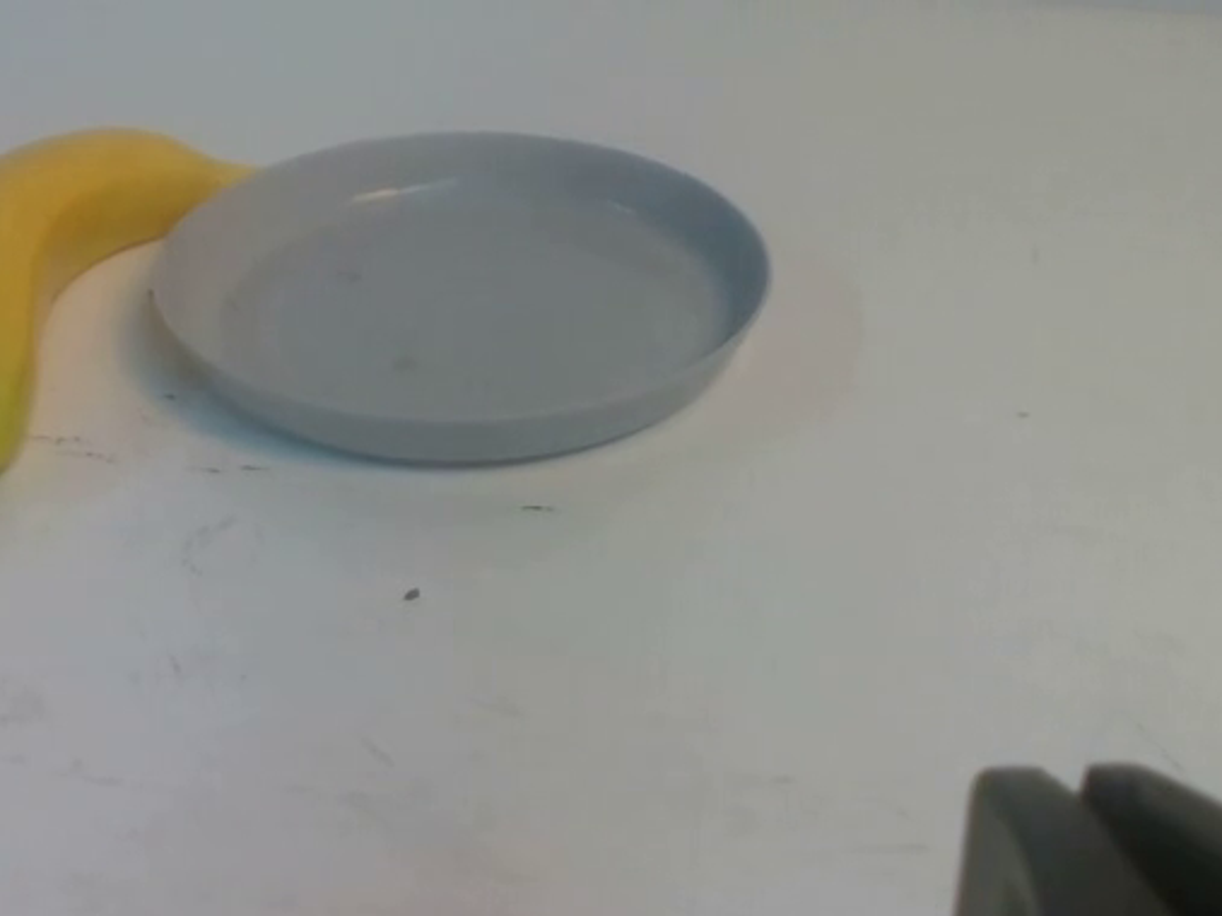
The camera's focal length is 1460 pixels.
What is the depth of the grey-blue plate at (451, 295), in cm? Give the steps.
Real size: about 18.4 cm
Opposite edges: (155, 297), (762, 297)
Size in pixels = 762 - 155 = 607 px
Distance from the camera = focal length * real size / size in pixels = 1460 * 18.4 / 607 = 44.3 cm
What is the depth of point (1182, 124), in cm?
58.9
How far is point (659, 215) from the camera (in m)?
0.496
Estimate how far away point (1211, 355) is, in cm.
45.3
